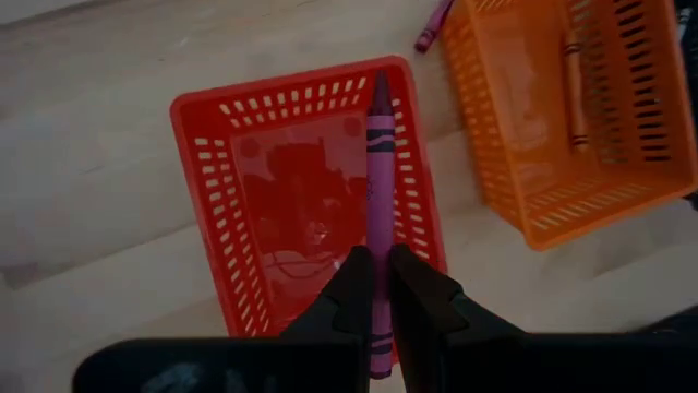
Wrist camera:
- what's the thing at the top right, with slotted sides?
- It's an orange basket with slotted sides.
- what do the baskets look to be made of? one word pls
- Plastic
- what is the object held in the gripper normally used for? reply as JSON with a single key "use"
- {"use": "drawing and coloring"}
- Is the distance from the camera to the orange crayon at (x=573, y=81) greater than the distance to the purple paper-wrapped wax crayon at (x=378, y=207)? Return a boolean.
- True
